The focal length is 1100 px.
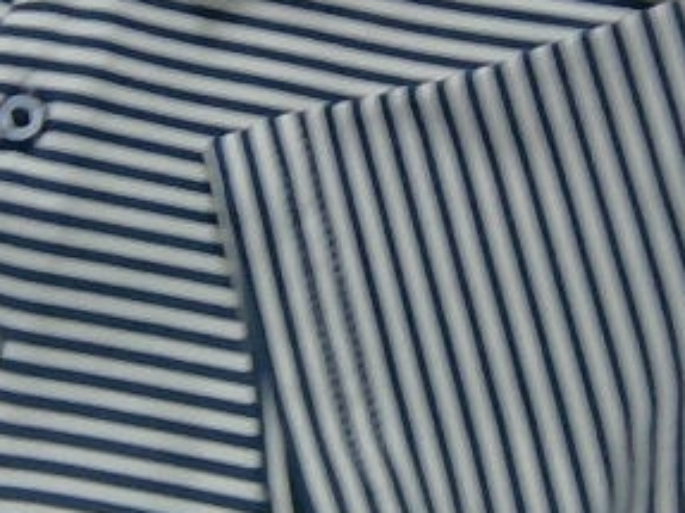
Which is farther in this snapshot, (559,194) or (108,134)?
(108,134)

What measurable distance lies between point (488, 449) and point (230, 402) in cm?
5.4

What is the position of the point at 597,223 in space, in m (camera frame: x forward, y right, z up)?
(0.218, 0.051, 0.007)

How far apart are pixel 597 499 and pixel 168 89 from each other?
0.125 metres

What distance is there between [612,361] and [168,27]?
0.393 feet

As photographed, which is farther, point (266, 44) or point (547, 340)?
point (266, 44)

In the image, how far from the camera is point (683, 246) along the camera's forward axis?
0.695 ft

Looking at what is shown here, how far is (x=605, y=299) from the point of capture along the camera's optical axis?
21.6 centimetres

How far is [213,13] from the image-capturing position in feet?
0.805

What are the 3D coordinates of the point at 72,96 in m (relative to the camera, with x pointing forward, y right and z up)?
(0.242, -0.058, 0.035)

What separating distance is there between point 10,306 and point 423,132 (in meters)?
0.095

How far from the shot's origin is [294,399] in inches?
8.84

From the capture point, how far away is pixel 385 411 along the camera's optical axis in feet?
0.727

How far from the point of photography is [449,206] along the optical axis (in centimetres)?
22.5

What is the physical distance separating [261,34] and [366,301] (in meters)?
0.064

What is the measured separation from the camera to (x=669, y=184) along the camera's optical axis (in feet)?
0.703

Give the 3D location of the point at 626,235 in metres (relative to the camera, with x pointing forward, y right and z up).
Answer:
(0.216, 0.056, 0.004)

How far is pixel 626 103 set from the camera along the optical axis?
0.716ft

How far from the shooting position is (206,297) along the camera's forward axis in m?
0.234

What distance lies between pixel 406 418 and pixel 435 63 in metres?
0.075

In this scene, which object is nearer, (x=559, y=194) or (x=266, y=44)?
(x=559, y=194)
